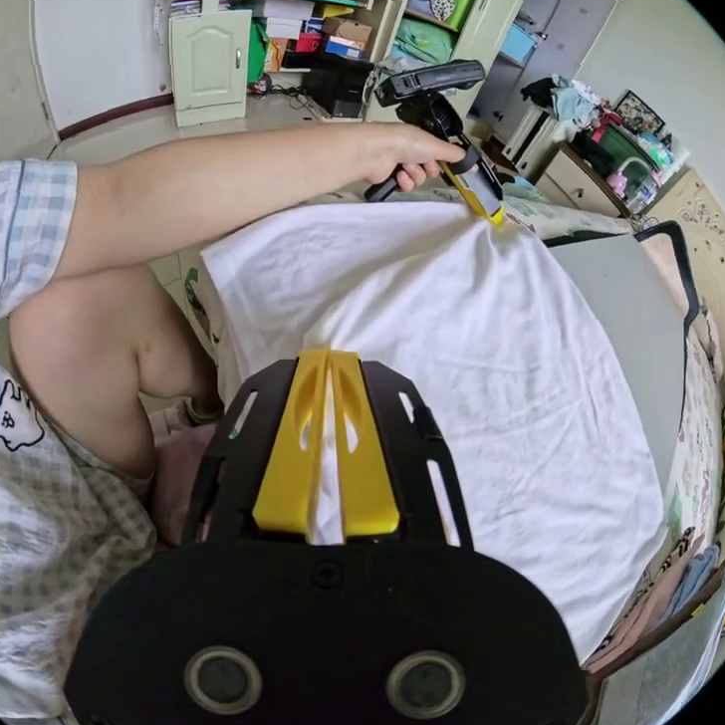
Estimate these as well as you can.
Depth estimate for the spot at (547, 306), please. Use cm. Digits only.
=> 31.1
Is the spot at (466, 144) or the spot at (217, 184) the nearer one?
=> spot at (217, 184)
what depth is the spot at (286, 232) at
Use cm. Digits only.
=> 24.0
